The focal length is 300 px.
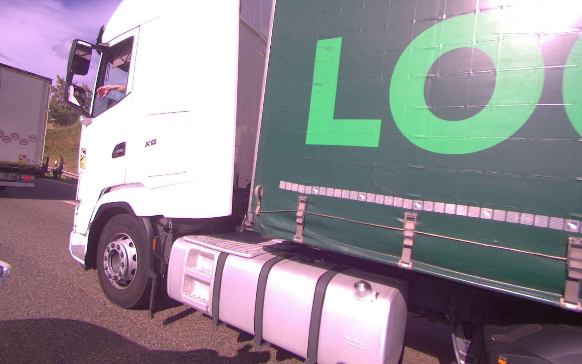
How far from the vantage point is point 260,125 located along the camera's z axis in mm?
3222

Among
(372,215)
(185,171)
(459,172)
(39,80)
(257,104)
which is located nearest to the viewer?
(459,172)

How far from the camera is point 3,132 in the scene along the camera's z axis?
924 centimetres

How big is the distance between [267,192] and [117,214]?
2.45 meters

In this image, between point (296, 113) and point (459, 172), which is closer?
point (459, 172)

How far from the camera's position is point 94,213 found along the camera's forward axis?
352cm

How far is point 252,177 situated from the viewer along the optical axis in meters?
3.17

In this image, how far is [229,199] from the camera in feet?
7.94

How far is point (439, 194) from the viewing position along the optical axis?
64.4 inches

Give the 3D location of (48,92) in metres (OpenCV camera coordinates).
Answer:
(-8.25, -3.15, 10.10)

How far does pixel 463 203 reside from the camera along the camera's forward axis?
5.24ft

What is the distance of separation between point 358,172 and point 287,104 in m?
0.71

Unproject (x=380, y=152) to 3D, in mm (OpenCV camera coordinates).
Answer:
(538, -219, 1823)

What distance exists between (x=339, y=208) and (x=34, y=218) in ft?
27.5

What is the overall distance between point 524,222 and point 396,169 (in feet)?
2.16

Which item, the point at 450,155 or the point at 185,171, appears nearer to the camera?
the point at 450,155

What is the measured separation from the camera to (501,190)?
4.95 feet

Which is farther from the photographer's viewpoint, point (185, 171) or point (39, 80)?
point (39, 80)

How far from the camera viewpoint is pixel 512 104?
1461 millimetres

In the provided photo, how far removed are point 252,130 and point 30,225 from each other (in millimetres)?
6401

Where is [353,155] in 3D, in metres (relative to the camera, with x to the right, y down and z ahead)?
(0.39, -0.21, 1.90)

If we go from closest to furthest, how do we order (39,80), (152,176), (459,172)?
(459,172) < (152,176) < (39,80)

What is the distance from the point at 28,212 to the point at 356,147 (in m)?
9.50
